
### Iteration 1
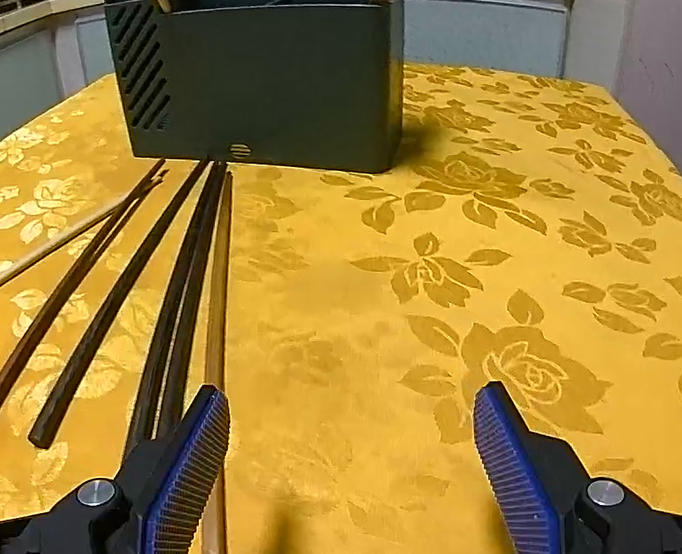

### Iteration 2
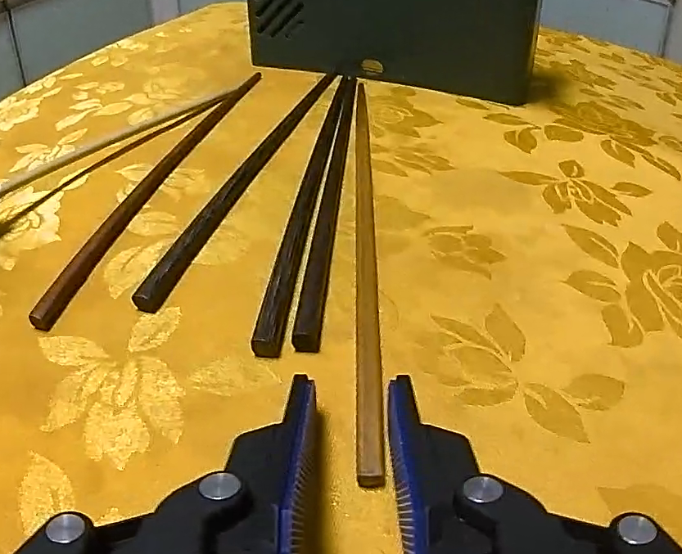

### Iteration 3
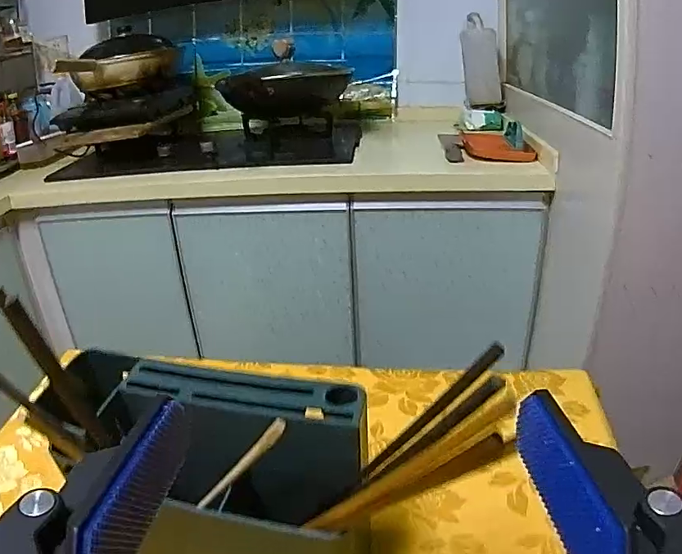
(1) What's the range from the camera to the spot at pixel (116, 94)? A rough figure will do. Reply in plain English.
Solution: Seen from the camera, the spot at pixel (116, 94) lies at a depth of 1.09 m.
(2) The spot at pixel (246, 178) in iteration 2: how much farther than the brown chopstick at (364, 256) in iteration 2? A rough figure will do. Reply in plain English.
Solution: The depth of the spot at pixel (246, 178) in iteration 2 exceeds that of the brown chopstick at (364, 256) in iteration 2 by 0.04 m.
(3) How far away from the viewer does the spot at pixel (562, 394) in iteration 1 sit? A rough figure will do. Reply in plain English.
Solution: The camera's distance to the spot at pixel (562, 394) in iteration 1 comes out to 0.18 m.
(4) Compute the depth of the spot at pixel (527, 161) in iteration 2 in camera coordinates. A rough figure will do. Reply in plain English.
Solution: Measured from the camera, the spot at pixel (527, 161) in iteration 2 is 0.24 m away.
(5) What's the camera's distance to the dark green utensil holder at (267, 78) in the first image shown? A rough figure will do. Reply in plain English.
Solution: The dark green utensil holder at (267, 78) in the first image shown is at a depth of 0.31 m.
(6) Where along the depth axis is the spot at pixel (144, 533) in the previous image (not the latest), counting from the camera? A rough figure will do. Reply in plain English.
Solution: From the lens, the spot at pixel (144, 533) in the previous image (not the latest) is about 0.07 m away.
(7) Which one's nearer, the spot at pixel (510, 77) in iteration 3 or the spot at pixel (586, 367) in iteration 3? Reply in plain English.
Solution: Of the spot at pixel (586, 367) in iteration 3 and the spot at pixel (510, 77) in iteration 3, the one nearer the lens is the spot at pixel (586, 367) in iteration 3.
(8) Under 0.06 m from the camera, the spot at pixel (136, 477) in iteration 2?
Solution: No
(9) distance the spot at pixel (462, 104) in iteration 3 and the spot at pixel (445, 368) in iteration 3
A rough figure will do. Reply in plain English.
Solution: Taking depth into account, the spot at pixel (462, 104) in iteration 3 and the spot at pixel (445, 368) in iteration 3 are 0.76 m apart.
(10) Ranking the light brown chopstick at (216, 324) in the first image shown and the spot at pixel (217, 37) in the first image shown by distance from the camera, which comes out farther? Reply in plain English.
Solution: Between the spot at pixel (217, 37) in the first image shown and the light brown chopstick at (216, 324) in the first image shown, the one that lies farther from the camera is the spot at pixel (217, 37) in the first image shown.
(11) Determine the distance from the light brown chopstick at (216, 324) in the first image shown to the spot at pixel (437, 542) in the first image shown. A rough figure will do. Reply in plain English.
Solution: From the light brown chopstick at (216, 324) in the first image shown to the spot at pixel (437, 542) in the first image shown it is 0.13 m.
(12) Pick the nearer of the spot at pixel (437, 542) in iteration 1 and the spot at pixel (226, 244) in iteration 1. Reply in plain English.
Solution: The nearer to the camera, of the spot at pixel (437, 542) in iteration 1 and the spot at pixel (226, 244) in iteration 1, is the spot at pixel (437, 542) in iteration 1.
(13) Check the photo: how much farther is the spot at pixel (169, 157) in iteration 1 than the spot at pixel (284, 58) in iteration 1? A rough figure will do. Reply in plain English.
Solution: Along the optical axis, the spot at pixel (169, 157) in iteration 1 is offset behind the spot at pixel (284, 58) in iteration 1 by 0.07 m.
